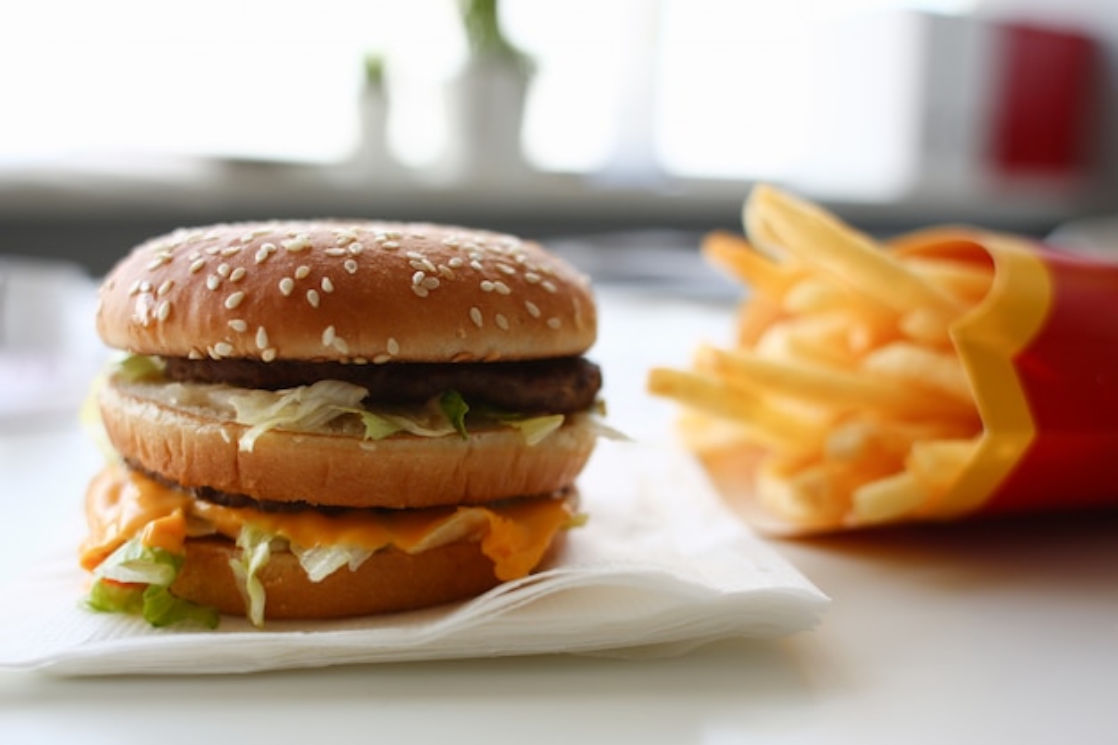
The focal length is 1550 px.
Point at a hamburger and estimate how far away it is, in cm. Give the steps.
Location: (334, 420)
Endpoints: (91, 481), (595, 367)
Apparent span = sqrt((595 - 91)**2 + (481 - 367)**2) = 517 px
Physical span ~ 10.3 cm
Depth = focal length * physical span / apparent span = 1550 * 10.3 / 517 = 30.9 cm
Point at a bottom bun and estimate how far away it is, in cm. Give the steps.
Location: (340, 586)
Endpoints: (172, 586), (561, 536)
Apparent span = sqrt((561 - 172)**2 + (586 - 536)**2) = 392 px
Physical span ~ 7.8 cm
Depth = focal length * physical span / apparent span = 1550 * 7.8 / 392 = 30.8 cm
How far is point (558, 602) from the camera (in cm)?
29.9
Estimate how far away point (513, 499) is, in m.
0.33
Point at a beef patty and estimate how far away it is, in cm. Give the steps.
Location: (418, 379)
Endpoints: (165, 368), (600, 386)
Apparent span = sqrt((600 - 165)**2 + (386 - 368)**2) = 435 px
Physical span ~ 8.9 cm
Depth = focal length * physical span / apparent span = 1550 * 8.9 / 435 = 31.7 cm
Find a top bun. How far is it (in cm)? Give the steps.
Location: (347, 295)
Endpoints: (100, 292), (593, 299)
Apparent span = sqrt((593 - 100)**2 + (299 - 292)**2) = 493 px
Physical span ~ 9.7 cm
Depth = focal length * physical span / apparent span = 1550 * 9.7 / 493 = 30.5 cm
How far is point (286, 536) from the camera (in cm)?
30.6
